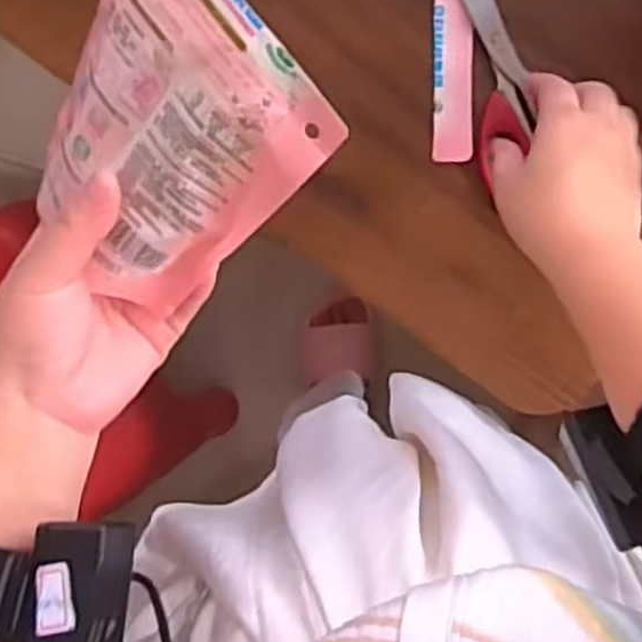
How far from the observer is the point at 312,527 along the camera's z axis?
438mm

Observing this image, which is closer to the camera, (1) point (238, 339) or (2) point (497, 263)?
(2) point (497, 263)

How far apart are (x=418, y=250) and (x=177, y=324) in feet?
0.616

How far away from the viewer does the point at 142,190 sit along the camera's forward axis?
34.4 cm

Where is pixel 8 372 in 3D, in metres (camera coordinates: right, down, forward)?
(-0.124, 0.021, 0.363)

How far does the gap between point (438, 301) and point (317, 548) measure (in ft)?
0.616

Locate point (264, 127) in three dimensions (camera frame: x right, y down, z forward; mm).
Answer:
(-19, -67, 305)

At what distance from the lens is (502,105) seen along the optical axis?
520mm

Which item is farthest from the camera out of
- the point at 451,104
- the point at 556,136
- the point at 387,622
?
the point at 451,104

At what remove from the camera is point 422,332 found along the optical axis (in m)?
0.549

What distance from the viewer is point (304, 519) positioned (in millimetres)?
448

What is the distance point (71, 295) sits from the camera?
36.0 centimetres

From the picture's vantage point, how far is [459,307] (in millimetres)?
541

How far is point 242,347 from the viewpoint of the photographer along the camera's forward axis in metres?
1.590

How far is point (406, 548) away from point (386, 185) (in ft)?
0.755

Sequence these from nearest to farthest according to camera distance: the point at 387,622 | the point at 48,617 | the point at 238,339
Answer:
the point at 387,622, the point at 48,617, the point at 238,339

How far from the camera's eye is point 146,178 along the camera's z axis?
13.42 inches

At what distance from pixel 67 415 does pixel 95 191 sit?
0.311 ft

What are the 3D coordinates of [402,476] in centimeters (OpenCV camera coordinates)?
(4.4, 8.3, 45.9)

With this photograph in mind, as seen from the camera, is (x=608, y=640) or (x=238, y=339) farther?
(x=238, y=339)

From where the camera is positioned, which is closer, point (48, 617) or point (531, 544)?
point (48, 617)

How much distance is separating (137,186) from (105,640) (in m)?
0.173

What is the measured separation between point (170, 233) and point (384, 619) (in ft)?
0.552
